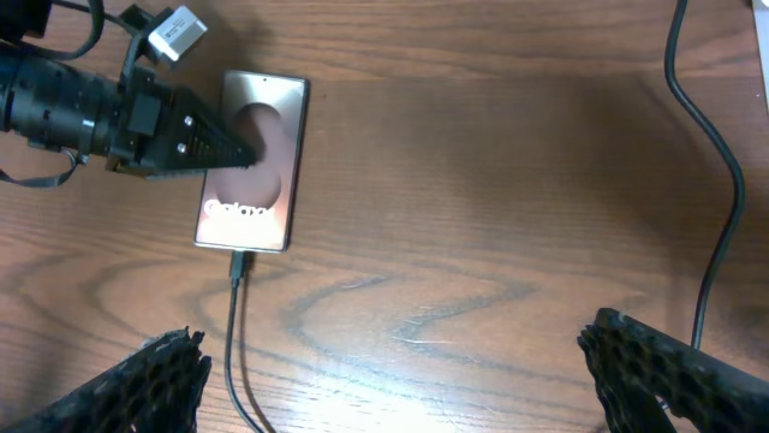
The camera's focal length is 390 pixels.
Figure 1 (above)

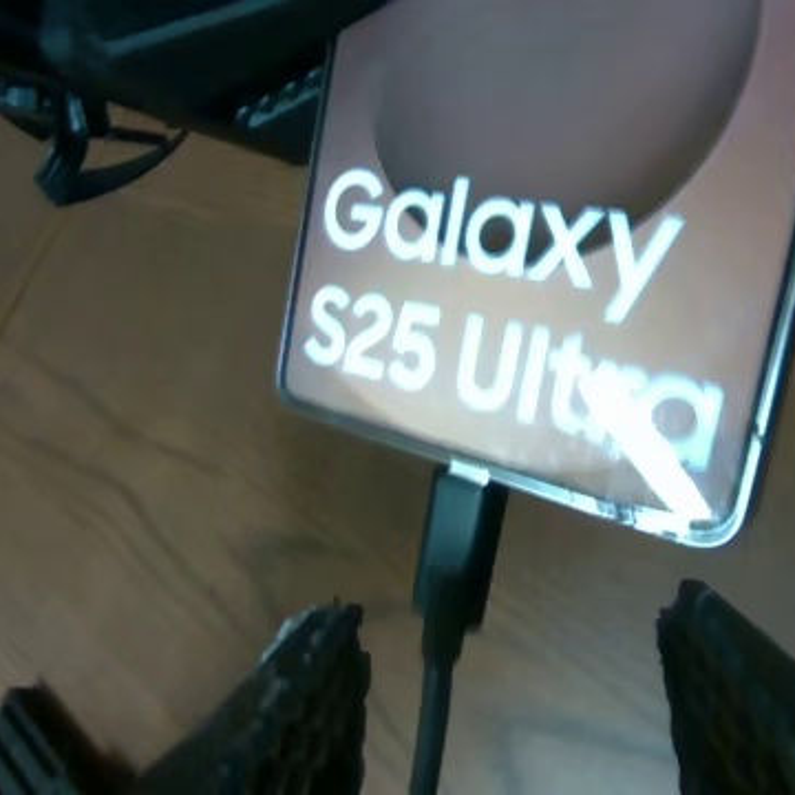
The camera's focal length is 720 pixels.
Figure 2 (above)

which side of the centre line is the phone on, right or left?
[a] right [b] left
a
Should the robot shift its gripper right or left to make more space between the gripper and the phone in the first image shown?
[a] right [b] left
a
